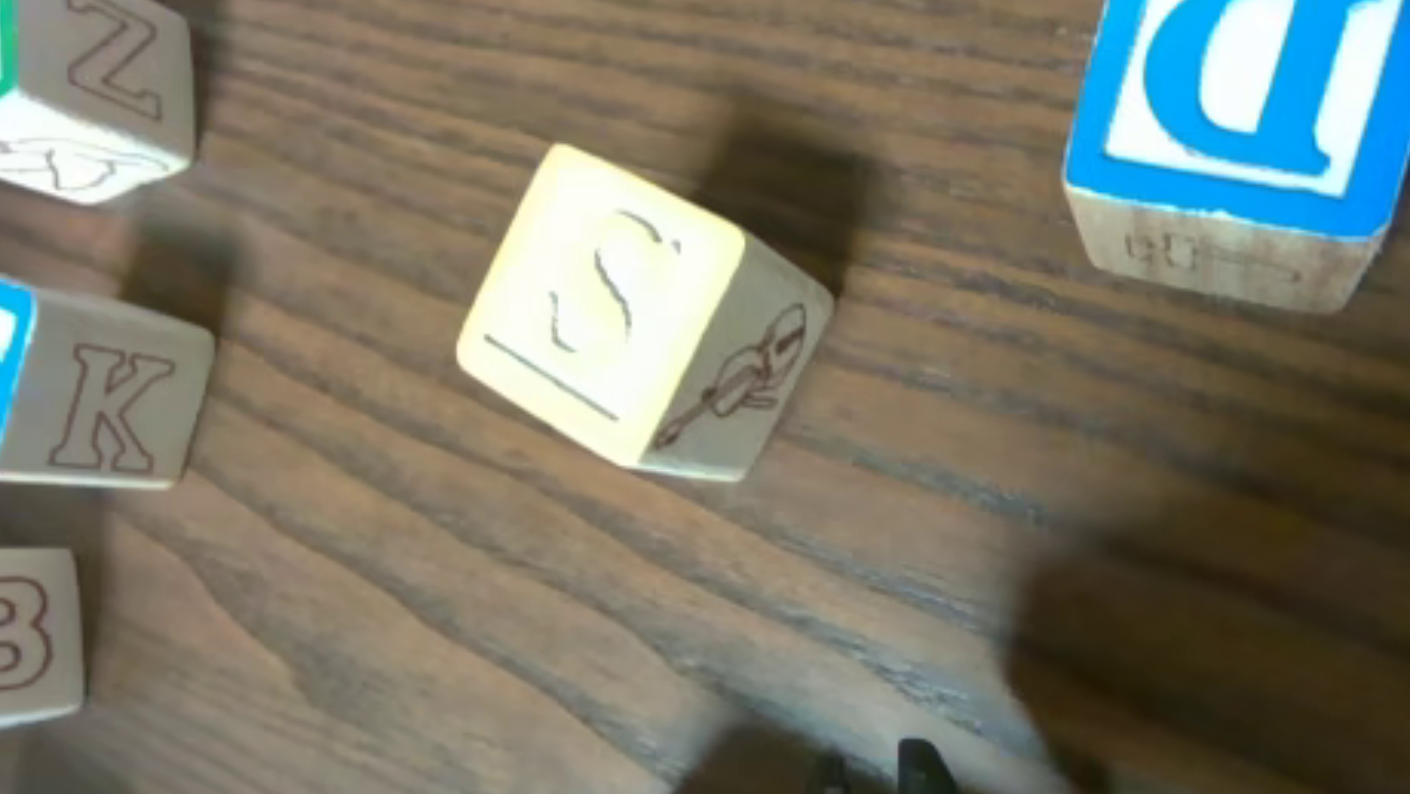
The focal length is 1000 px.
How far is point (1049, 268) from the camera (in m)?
0.127
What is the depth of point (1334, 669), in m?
0.113
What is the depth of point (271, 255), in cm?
17.3
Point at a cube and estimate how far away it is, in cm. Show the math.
Location: (44, 387)
Endpoints: (24, 479), (66, 294)
Span in the image = √((66 − 24)² + (479 − 294)²) = 190 px
Real span ≈ 2.9 cm
Distance = focal length × real span ÷ span in the image = 1000 × 2.9 ÷ 190 = 15.3 cm
